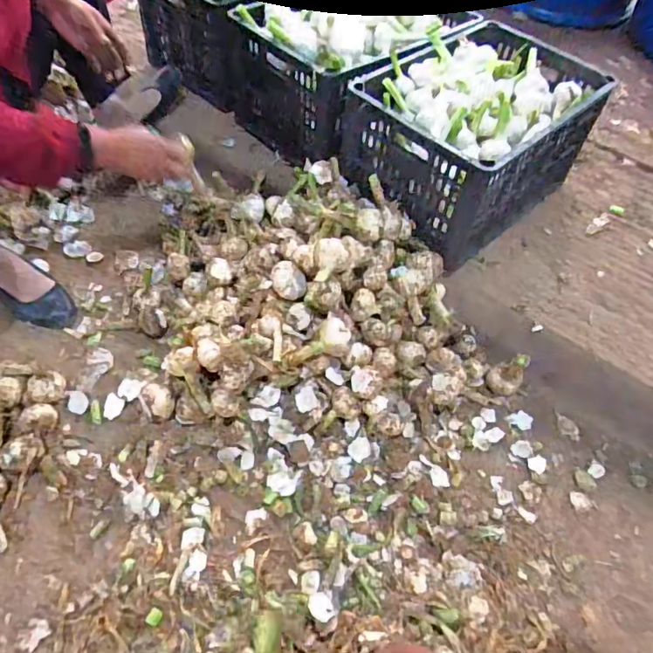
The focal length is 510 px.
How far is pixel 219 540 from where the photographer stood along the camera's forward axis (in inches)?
28.96

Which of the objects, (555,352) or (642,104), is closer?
(555,352)

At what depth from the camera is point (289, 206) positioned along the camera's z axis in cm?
92.1

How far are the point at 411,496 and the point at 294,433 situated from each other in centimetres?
20.7

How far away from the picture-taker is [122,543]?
0.737 metres

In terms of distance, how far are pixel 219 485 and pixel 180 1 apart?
999mm

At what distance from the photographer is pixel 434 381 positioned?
0.828 metres

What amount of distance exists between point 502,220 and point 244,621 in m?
0.798

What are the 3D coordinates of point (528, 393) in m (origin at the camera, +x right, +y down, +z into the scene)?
(0.363, 0.120, 0.911)

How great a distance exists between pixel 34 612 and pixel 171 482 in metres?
0.236

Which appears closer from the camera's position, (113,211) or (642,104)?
(113,211)

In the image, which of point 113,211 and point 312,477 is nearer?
point 312,477

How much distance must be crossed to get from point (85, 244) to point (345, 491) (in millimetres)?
725

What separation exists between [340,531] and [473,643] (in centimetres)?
22.2

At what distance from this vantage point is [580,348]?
853mm

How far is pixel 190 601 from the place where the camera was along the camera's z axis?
0.691m

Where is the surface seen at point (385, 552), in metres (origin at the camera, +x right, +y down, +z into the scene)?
(0.086, 0.331, 0.742)

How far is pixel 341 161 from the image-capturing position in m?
0.955

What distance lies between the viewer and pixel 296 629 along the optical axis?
0.664 metres

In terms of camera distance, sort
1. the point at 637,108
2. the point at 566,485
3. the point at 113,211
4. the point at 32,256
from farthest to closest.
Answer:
1. the point at 637,108
2. the point at 113,211
3. the point at 32,256
4. the point at 566,485

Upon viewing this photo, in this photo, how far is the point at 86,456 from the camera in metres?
0.801

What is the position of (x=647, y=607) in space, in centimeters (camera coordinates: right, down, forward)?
(46.5, 40.7, 73.4)

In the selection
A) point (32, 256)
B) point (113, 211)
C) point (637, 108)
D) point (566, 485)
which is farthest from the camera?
point (637, 108)
